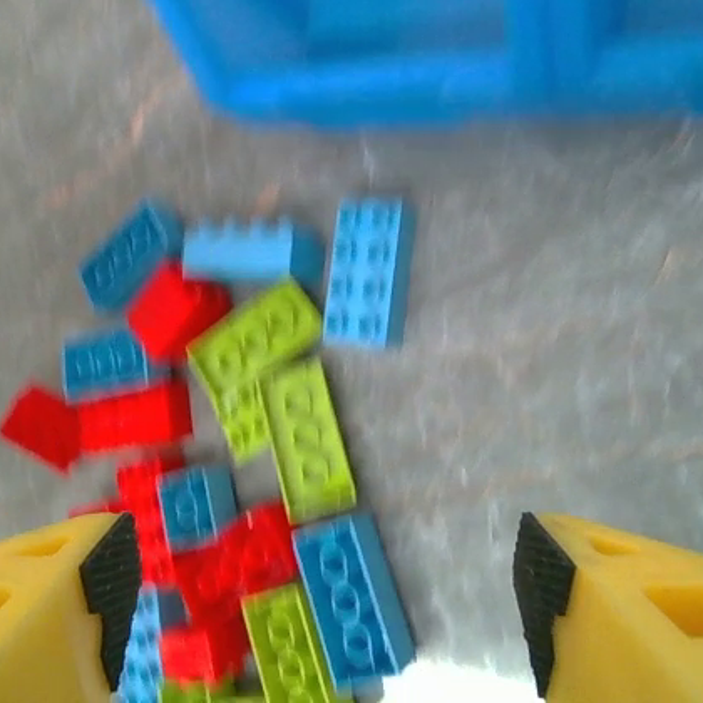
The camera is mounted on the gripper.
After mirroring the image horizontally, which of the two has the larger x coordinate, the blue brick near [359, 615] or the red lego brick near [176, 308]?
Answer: the red lego brick
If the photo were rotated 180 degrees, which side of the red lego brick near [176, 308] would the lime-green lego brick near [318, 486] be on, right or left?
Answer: left
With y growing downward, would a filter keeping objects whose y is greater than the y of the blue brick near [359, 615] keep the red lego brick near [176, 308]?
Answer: no
